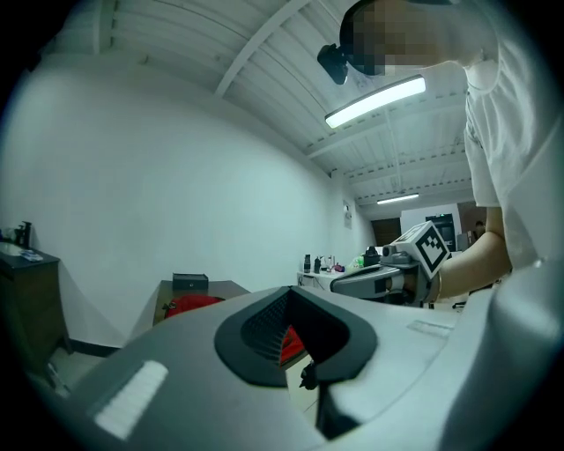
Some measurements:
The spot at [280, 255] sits 1.6 m from the camera.
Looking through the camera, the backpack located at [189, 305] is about 0.3 m away.
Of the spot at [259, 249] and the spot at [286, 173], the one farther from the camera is the spot at [286, 173].
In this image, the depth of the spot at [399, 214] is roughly 4.0 m.
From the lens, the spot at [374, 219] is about 4.8 m away.
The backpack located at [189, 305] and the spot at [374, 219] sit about 5.9 m from each other.
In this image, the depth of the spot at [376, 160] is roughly 2.3 m.
